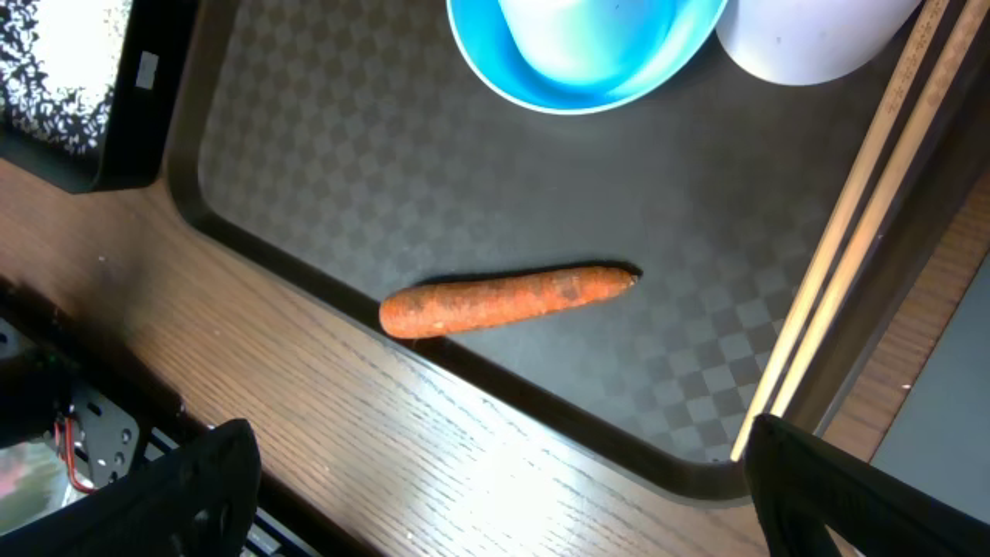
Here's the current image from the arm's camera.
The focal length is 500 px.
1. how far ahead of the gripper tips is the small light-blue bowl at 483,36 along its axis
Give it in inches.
7.1 inches
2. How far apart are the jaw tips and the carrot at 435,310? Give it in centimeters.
16.6 centimeters
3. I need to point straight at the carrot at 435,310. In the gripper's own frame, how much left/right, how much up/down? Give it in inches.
Left by 1.1 inches, down by 2.0 inches
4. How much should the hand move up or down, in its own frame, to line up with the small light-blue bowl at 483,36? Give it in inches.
Up by 3.0 inches
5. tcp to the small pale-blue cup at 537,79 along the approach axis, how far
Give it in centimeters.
18.1 centimeters
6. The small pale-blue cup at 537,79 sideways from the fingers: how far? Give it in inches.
Right by 0.8 inches
